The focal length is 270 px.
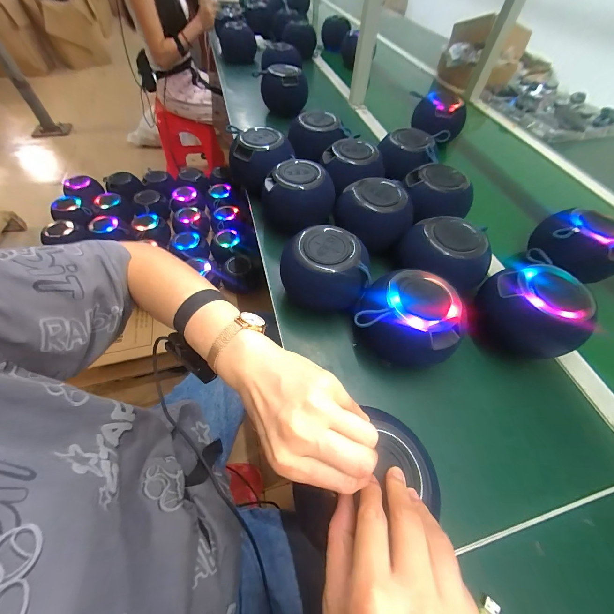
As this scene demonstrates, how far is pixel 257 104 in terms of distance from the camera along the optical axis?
83.3 cm

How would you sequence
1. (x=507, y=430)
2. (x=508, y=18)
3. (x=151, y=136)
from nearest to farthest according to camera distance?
(x=507, y=430), (x=508, y=18), (x=151, y=136)

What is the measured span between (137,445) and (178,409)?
6.71 inches

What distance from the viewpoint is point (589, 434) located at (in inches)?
13.91

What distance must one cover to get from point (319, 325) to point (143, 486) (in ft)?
0.99

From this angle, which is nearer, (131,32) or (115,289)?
(115,289)

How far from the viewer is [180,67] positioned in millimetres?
1264

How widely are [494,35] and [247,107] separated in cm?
84.1

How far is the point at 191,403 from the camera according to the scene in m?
0.51

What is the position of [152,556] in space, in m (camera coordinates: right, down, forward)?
(-0.148, 0.240, 0.259)

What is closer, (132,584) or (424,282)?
(132,584)

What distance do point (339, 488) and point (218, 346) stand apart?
15.0 centimetres

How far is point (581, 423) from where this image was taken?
360mm

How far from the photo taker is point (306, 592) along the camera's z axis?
0.43 metres

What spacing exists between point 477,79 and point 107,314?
1.35 metres

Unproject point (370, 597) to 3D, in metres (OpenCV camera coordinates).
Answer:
(0.032, 0.145, 0.135)

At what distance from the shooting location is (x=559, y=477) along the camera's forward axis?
324mm

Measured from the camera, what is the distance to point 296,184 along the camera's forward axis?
0.46m

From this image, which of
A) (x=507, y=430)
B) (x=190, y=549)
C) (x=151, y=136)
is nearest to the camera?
(x=190, y=549)

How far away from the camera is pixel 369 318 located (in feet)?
1.07

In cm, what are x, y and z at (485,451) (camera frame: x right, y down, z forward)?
(22.3, 18.0, 33.7)

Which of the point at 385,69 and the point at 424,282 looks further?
the point at 385,69

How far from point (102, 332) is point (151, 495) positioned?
0.653ft
